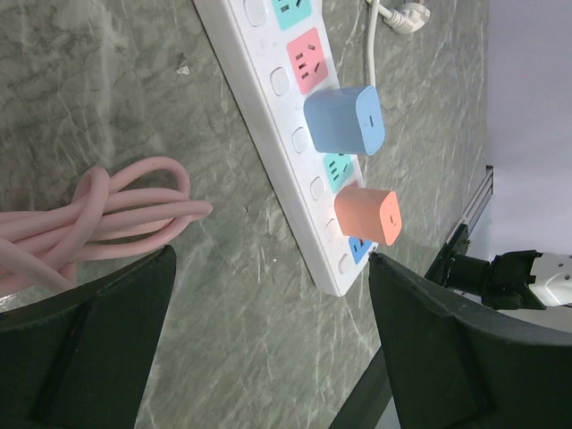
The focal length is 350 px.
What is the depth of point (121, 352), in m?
0.103
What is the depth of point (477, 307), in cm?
8.9
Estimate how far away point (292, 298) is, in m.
0.317
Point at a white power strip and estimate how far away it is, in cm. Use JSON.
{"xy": [261, 37], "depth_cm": 20.3}
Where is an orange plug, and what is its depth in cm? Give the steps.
Location: (368, 214)
Opposite edges: (335, 210), (401, 219)
Size in pixels = √((401 − 335)² + (219 − 210)²) = 67 px
Real size ≈ 5.3 cm
Distance from the camera = focal length × real size ÷ size in pixels = 350 × 5.3 ÷ 67 = 27.7 cm
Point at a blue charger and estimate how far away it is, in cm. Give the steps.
Location: (344, 116)
Opposite edges: (309, 125), (383, 119)
Size in pixels = √((383 − 309)² + (125 − 119)²) = 74 px
Real size ≈ 5.0 cm
Distance from the camera = focal length × real size ÷ size in pixels = 350 × 5.0 ÷ 74 = 23.6 cm
